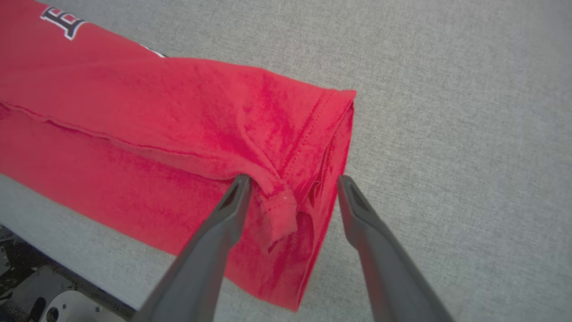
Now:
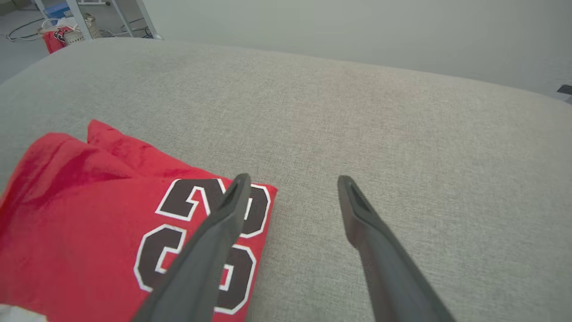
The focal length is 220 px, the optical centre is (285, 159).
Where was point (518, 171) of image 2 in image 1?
[500, 36]
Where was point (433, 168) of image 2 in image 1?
[380, 21]
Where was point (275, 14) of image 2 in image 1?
out of view
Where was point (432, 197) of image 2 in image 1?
[362, 56]
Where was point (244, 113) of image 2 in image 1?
out of view
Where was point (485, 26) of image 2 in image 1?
out of view
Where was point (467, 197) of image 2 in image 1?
[409, 60]
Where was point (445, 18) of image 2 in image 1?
out of view
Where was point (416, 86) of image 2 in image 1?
out of view
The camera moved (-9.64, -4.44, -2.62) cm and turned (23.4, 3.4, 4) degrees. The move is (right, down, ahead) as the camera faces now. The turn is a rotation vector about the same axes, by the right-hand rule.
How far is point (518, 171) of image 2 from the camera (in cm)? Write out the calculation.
Match in image 1: (500, 36)
Lens distortion: too large to triangulate
Depth by eye ≈ 22.3 cm
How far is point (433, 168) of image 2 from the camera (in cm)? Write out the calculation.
Match in image 1: (380, 21)
Lens distortion: small
With the camera's turn undone = (380, 21) rotated by (-23.4, -3.4, -4) degrees = (347, 122)
Parallax in x = 347 - 433 = -86 px
Pixels from centre = 347 - 285 = 62 px
Depth = (focal length × move right - pixels from centre × move ahead) / parallax = (220 × (-9.64) - 62 × (-2.62)) / (-86) = (-2120.8 - (-162.44)) / (-86) = -1958.36 / (-86) = 22.8 cm
